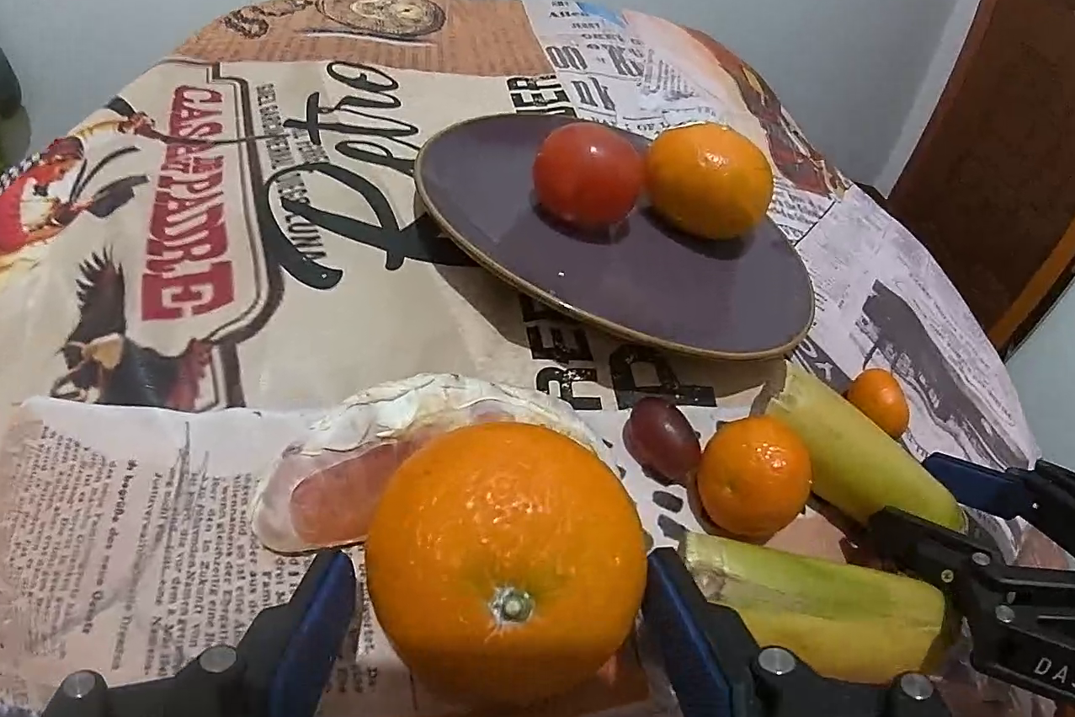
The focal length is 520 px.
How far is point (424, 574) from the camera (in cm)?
9.1
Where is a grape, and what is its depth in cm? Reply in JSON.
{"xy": [659, 432], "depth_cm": 16.0}
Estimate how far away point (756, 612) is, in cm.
10.9
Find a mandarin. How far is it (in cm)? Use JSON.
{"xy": [710, 179], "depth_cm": 20.7}
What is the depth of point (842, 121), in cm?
136.2
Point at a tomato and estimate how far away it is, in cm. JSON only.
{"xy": [588, 173], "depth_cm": 19.3}
